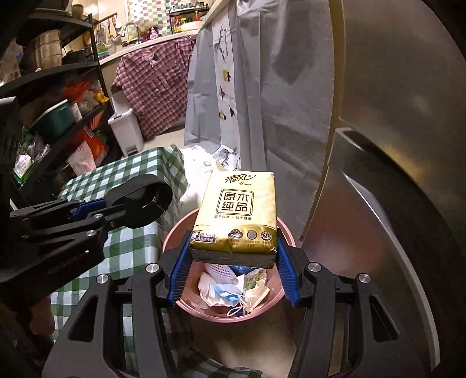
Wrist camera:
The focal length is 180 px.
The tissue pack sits 106 mm from the camera.
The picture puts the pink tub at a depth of 344 mm.
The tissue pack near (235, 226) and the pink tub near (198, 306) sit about 352 mm from each other.
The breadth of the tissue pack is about 50 mm.
